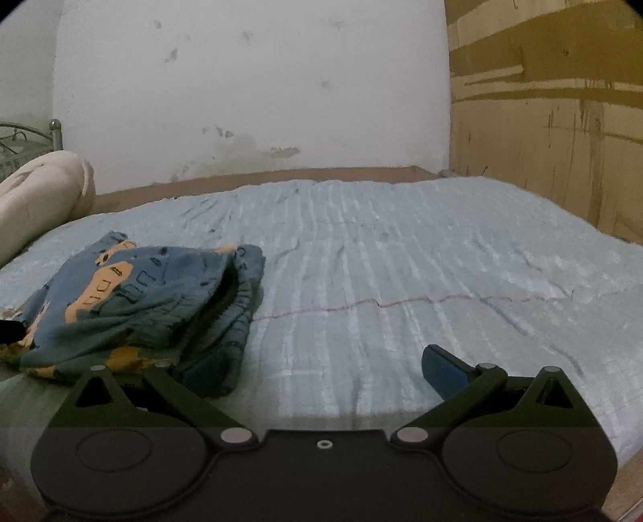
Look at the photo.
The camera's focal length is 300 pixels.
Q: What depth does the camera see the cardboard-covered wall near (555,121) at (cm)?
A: 55 centimeters
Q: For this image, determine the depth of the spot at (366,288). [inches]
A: 9 inches
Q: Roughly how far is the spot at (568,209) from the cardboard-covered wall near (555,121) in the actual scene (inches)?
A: 10 inches
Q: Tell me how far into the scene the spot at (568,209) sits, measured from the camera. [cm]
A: 57 centimeters
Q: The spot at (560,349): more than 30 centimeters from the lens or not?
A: nope
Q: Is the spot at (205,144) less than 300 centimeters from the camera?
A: yep
